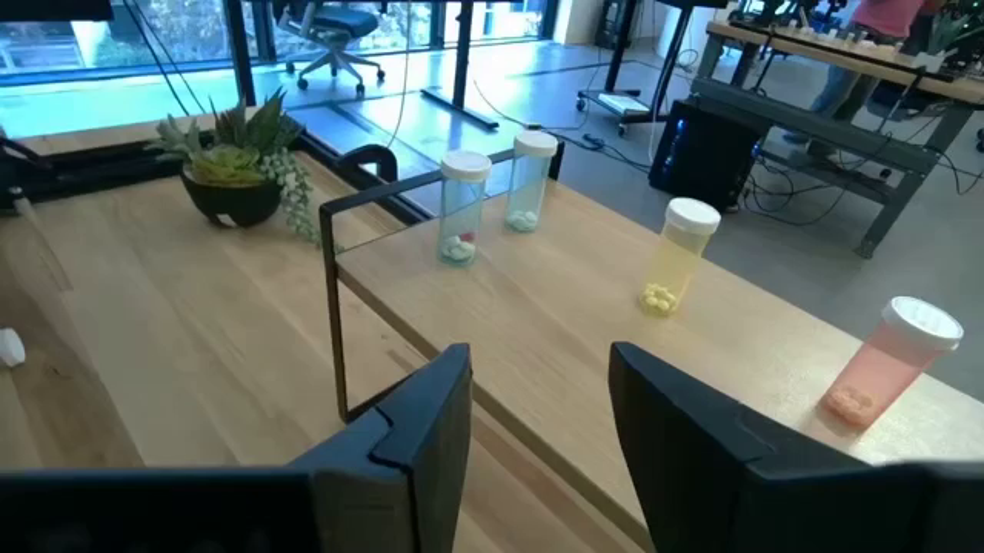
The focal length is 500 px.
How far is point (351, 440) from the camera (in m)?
0.065
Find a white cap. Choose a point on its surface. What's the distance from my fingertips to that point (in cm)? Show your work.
Where the fingertips would meet: at (550, 362), depth ≈ 10.9 cm
White cap: at (692, 215), depth ≈ 25.0 cm
Forward = object depth − fingertip depth = 25.0 − 10.9 = 14.1 cm
Right of the fingertips ≈ 8.5 cm
Down from the fingertips ≈ -5.0 cm
Total distance = √(forward² + right² + down²) = √(14.1² + 8.5² + (-5.0)²) = 17.2 cm
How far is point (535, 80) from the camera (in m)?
4.265
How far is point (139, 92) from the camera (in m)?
2.937
